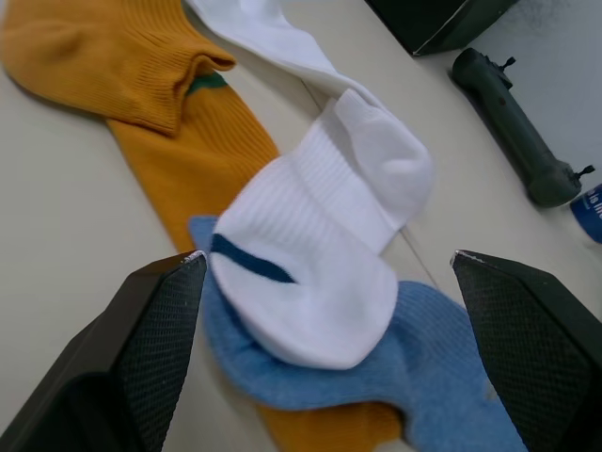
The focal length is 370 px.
1. Which one, the mustard sock seen at (119,60) or the white sock seen at (323,320), is not the leftmost of the two?
[A] the mustard sock
[B] the white sock
[B] the white sock
2. If I exchange the positions of the light blue sock seen at (425,369) and the white sock seen at (323,320), which way does the white sock seen at (323,320) travel in this photo, left or right?
[A] left
[B] right
[B] right
3. After turning the picture upside down, would the white sock seen at (323,320) end up nearer the top edge than the mustard sock seen at (119,60)?
[A] yes
[B] no
[A] yes
4. If a robot wrongly reported which side of the light blue sock seen at (425,369) the mustard sock seen at (119,60) is on, what did it report, right or left?
[A] right
[B] left
[A] right
